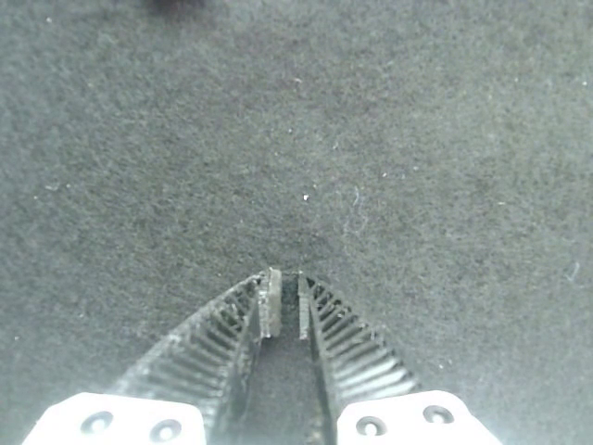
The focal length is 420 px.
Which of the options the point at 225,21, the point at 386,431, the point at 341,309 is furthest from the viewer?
the point at 225,21

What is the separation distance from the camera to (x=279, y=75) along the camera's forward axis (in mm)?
144

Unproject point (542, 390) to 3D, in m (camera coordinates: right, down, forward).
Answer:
(0.085, 0.060, 0.143)

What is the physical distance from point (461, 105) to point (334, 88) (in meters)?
0.044

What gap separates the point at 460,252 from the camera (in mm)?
146

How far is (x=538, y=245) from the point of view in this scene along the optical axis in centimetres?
14.6

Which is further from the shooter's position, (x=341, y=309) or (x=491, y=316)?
(x=491, y=316)

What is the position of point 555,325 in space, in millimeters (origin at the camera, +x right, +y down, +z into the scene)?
(91, 39, 147)

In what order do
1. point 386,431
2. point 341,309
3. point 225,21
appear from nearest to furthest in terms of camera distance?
1. point 386,431
2. point 341,309
3. point 225,21

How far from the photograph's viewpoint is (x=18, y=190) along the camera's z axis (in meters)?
0.142

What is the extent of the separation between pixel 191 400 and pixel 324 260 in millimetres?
74

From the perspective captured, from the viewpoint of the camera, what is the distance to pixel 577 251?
146mm

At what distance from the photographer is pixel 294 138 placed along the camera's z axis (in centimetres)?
14.4

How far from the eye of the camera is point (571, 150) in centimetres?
14.4

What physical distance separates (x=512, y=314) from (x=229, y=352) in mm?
105

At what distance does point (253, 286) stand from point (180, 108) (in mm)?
66

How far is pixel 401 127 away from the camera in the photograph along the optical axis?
0.144 meters

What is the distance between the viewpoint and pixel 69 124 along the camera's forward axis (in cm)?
14.2

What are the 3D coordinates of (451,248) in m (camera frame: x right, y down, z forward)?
(0.055, 0.012, 0.146)

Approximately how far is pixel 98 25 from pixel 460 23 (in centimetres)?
12.1

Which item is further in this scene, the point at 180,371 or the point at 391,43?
the point at 391,43

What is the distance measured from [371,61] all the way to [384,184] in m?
0.042
